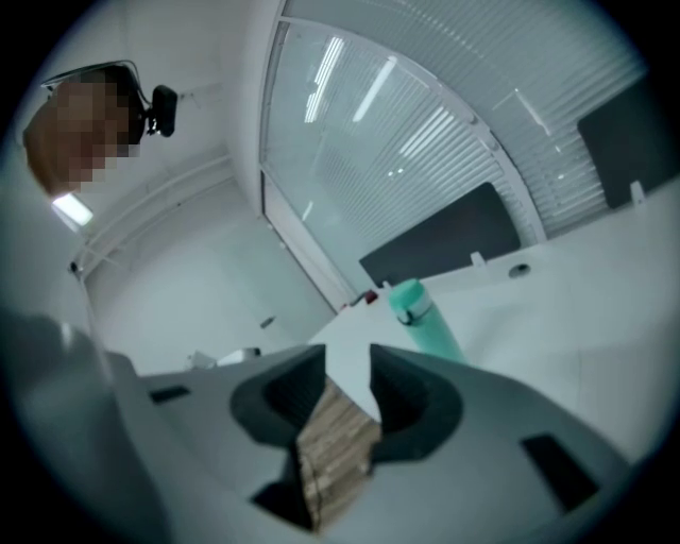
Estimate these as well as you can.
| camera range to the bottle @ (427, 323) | 0.20 m |
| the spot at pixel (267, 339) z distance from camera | 1.93 m |
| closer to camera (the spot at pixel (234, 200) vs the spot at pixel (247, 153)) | The spot at pixel (247, 153) |
